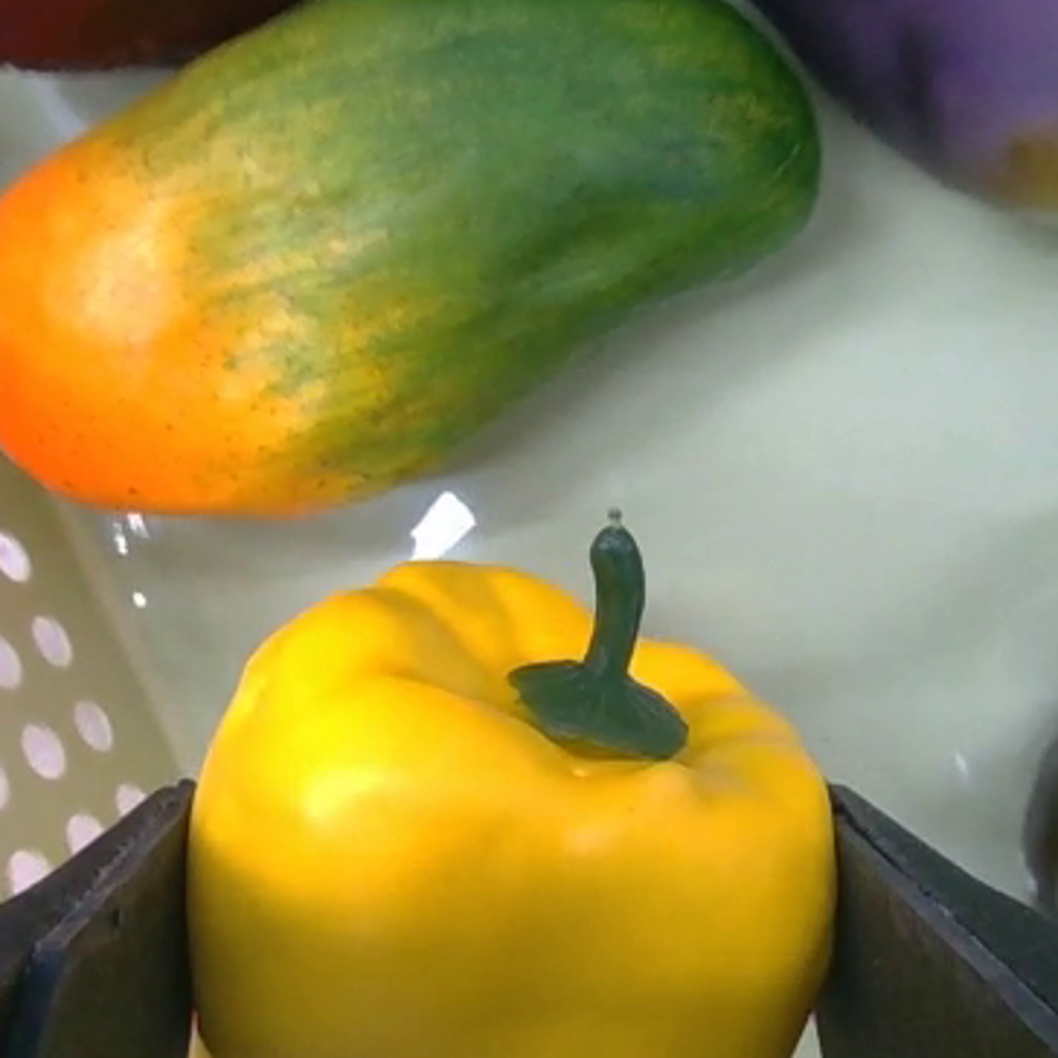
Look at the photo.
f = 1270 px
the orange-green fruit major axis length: 11.0 centimetres
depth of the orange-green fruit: 15.4 centimetres
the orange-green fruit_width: 5.6 centimetres
